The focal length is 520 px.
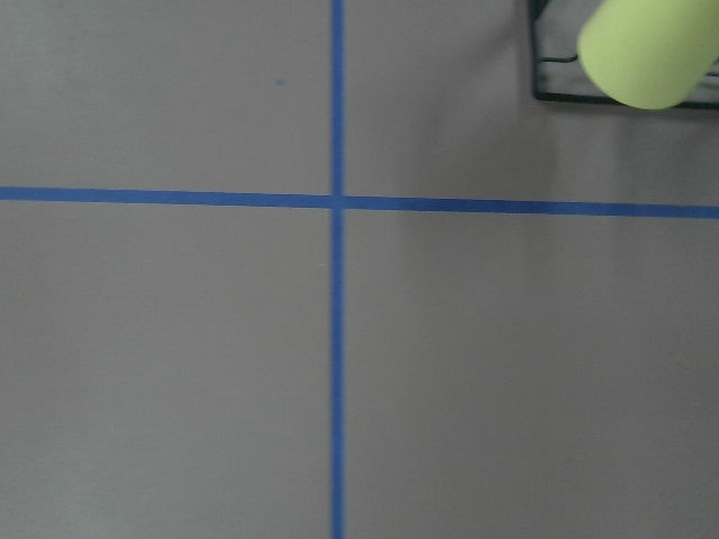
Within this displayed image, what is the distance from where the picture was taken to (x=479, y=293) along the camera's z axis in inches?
16.04

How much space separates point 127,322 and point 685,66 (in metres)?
0.410

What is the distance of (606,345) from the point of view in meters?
0.407

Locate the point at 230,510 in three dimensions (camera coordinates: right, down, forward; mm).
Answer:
(-100, 185, 403)

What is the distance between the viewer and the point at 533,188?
1.342 feet

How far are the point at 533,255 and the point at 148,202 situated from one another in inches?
11.91

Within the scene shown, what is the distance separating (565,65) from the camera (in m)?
0.409

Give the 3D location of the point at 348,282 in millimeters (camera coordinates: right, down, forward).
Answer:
(-8, 8, 407)

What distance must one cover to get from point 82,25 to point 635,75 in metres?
0.401

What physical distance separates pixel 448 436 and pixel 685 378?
19.1 cm

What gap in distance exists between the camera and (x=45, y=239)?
1.330ft

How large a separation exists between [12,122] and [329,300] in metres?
0.285

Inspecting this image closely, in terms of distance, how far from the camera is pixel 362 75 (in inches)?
16.12

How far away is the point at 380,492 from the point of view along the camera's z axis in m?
0.404

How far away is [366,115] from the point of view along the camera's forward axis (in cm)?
40.9

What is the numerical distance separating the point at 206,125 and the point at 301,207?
9.8 cm

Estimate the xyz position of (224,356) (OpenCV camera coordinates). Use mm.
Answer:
(-105, 66, 405)

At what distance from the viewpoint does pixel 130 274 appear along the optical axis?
0.406 m
